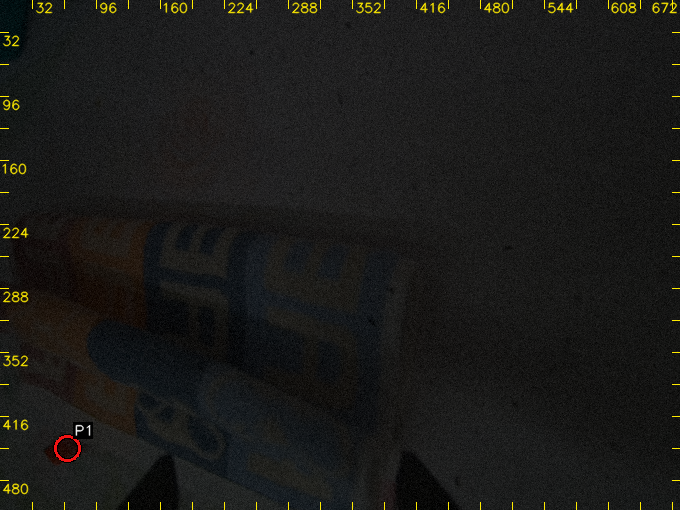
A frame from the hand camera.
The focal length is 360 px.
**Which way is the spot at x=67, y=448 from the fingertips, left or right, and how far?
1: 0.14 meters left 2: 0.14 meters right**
1: 0.14 meters left

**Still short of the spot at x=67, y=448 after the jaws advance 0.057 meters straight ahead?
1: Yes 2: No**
1: Yes

